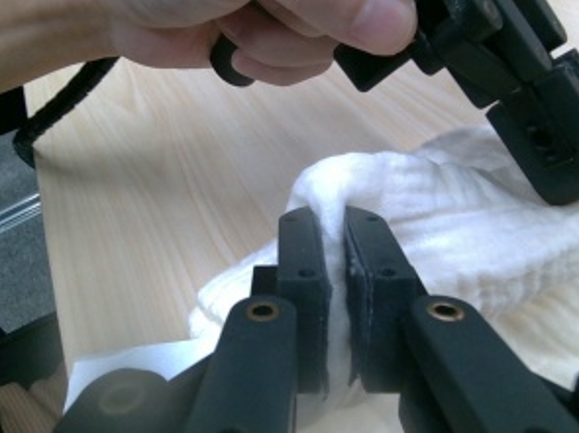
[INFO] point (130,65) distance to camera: 33.5cm
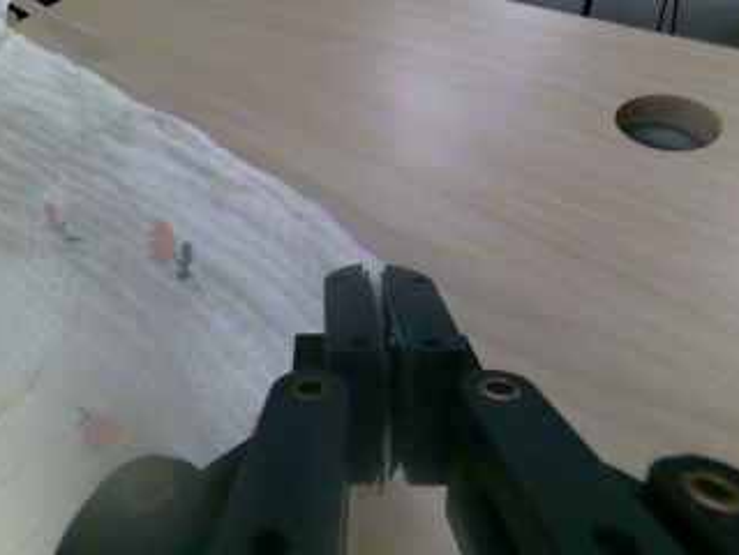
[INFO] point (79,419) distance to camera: 19.5cm
